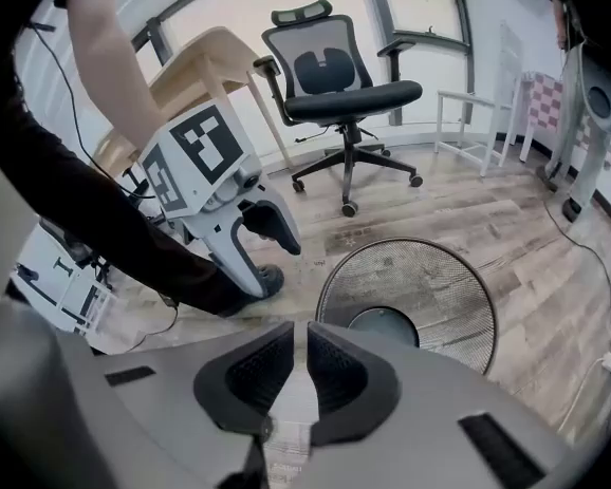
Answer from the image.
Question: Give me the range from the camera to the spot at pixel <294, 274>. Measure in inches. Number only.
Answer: 22.4

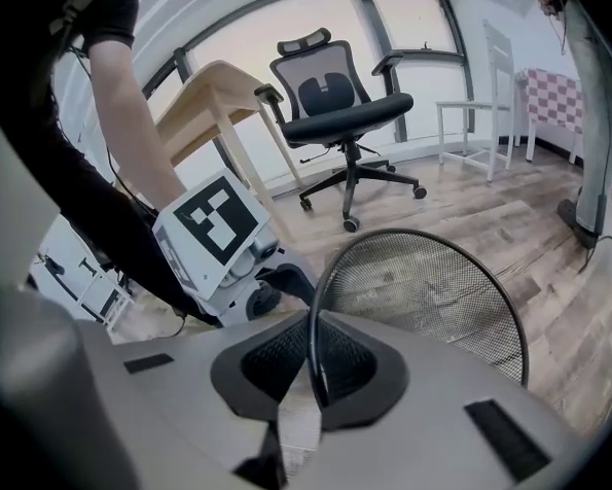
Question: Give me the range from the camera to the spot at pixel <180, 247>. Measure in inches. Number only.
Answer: 3.5

